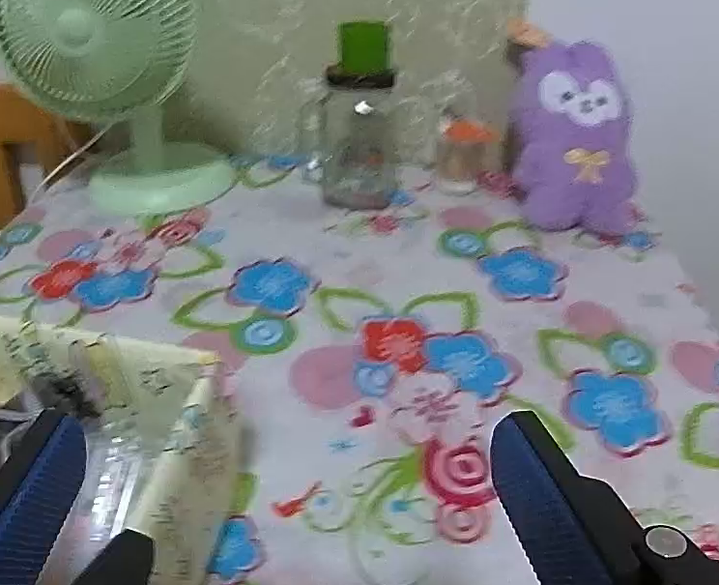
Report the depth value at pixel x=12, y=370. No need to be exact.
Answer: About 29 cm.
Estimate the true distance between pixel x=12, y=370 and pixel x=255, y=536. No need to be exact.
Answer: 16 cm or so.
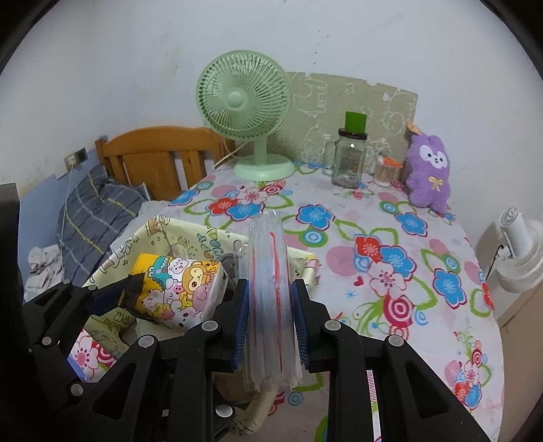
Report the depth value at pixel x=118, y=160. No need to be exact.
Answer: About 89 cm.
Estimate the true distance between pixel x=141, y=302 and pixel x=283, y=159. No need to be exact.
Answer: 55 cm or so.
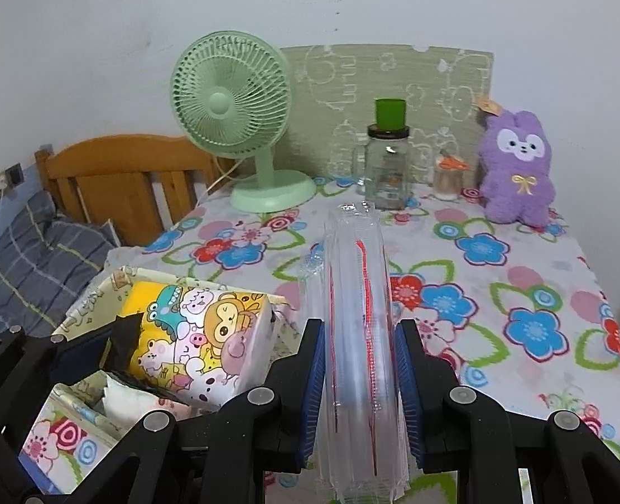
Report the depth value at pixel x=78, y=210. No need to be exact.
Answer: About 109 cm.
Estimate the true distance between pixel x=78, y=210 and pixel x=244, y=314. No need to be exact.
Answer: 130 cm or so.
